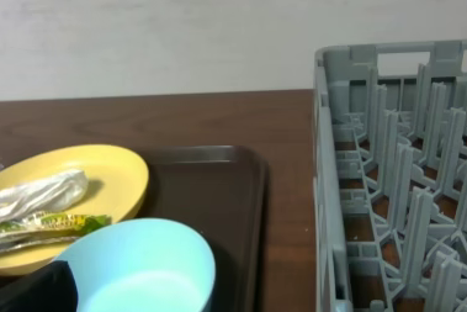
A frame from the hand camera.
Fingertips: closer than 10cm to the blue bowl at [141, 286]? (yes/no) No.
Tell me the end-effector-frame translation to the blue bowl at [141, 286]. Left: 9.2cm, down: 14.3cm, forward: 15.3cm.
